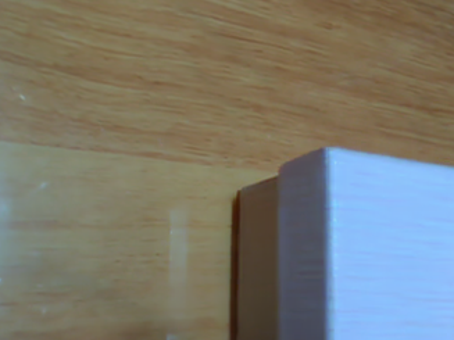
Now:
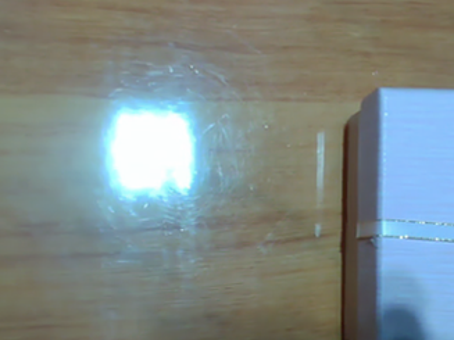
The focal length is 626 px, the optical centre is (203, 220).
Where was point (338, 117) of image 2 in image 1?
[224, 187]
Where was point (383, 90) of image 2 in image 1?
[332, 152]
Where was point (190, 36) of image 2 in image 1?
[16, 44]
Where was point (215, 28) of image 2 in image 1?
[56, 38]
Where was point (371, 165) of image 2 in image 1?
[307, 260]
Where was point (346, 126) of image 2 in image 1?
[236, 201]
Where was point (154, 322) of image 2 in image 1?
out of view
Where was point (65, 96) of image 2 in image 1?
out of view
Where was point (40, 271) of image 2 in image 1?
out of view
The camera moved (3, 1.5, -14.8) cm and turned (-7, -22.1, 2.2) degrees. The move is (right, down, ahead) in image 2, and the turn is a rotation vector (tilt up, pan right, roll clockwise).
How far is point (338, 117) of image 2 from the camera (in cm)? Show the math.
Match in image 1: (224, 187)
Lens distortion: small
With the camera's turn undone = (224, 187) rotated by (7, 22.1, -2.2) degrees = (482, 96)
Disparity in x = 482 - 338 = 144 px
Pixels from centre = 482 - 203 = 279 px
Depth = (focal length * move right - pixels from centre * move ahead) / disparity = (626 * 3 - 279 * (-14.8)) / 144 = (1878 - (-4129.2)) / 144 = 6007.2 / 144 = 41.7 cm
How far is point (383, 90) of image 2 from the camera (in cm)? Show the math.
Match in image 1: (332, 152)
Lens distortion: small
With the camera's turn undone = (332, 152) rotated by (7, 22.1, -2.2) degrees = (623, 41)
Disparity in x = 623 - 383 = 240 px
Pixels from centre = 623 - 203 = 420 px
Depth = (focal length * move right - pixels from centre * move ahead) / disparity = (626 * 3 - 420 * (-14.8)) / 240 = (1878 - (-6216)) / 240 = 8094 / 240 = 33.7 cm
